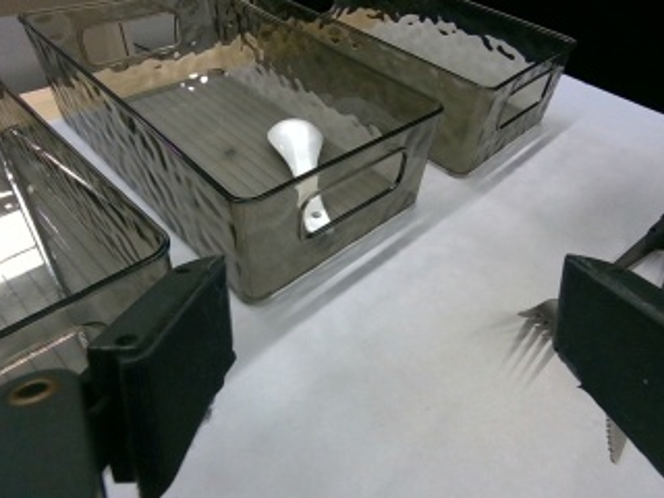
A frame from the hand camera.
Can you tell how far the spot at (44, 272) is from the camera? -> approx. 25.7 centimetres
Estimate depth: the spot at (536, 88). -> approx. 36.0 centimetres
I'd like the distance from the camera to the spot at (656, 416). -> approx. 6.6 centimetres
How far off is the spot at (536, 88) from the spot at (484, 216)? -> approx. 12.9 centimetres
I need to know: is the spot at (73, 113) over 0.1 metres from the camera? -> yes
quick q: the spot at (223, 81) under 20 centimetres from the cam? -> no
